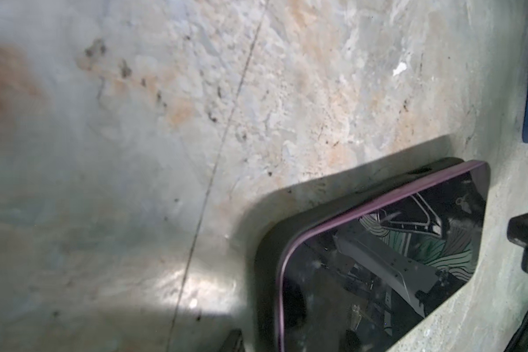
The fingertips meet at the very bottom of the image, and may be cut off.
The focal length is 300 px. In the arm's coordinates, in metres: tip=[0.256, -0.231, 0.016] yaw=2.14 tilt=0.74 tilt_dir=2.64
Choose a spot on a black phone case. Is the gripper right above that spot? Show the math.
Black phone case: at (266, 269)
Where the gripper would land: (286, 346)
Error right in the picture ~ -0.004 m
Error up in the picture ~ 0.023 m
Picture right, in the arm's axes = (cos(yaw), sin(yaw)) = (cos(2.14), sin(2.14)) = (-0.539, 0.842)
Picture up, in the arm's axes = (-sin(yaw), cos(yaw)) = (-0.842, -0.539)
Move = error right * picture right + error up * picture up = -0.004 * (-0.539, 0.842) + 0.023 * (-0.842, -0.539) = (-0.017, -0.016) m
Goal = tip + move = (0.256, -0.231) + (-0.017, -0.016) = (0.239, -0.247) m
Distance to move = sqrt((-0.017)**2 + (-0.016)**2) = 0.023 m
Lined up (within 0.02 m)? 0.023 >= 0.02, so no
